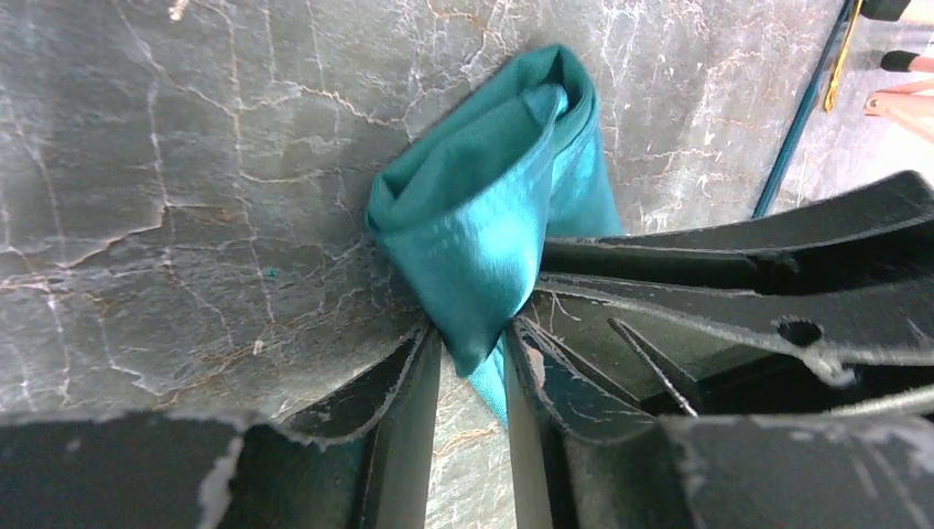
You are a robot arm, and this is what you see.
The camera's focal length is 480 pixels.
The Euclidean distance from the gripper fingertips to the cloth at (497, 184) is 5.4 centimeters.
